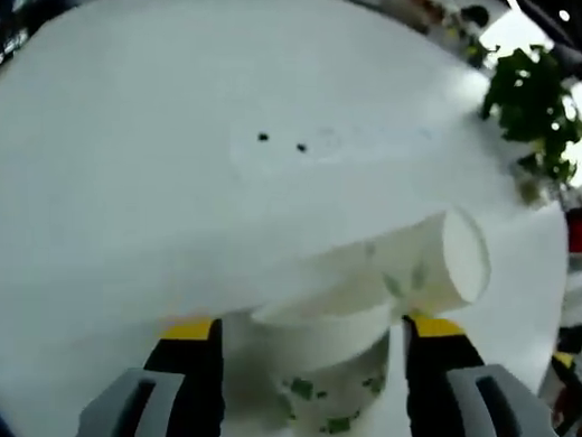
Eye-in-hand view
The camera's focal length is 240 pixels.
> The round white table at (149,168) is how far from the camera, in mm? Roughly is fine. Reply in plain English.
Somewhere near 154 millimeters.
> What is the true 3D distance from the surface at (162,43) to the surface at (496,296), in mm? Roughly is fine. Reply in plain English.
I get 556 millimeters.
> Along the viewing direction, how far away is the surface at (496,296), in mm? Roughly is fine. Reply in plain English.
Looks like 223 millimeters.
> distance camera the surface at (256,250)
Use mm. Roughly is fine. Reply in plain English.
Looks like 158 millimeters.
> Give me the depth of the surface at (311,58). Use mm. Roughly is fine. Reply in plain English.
Roughly 274 millimeters from the viewpoint.
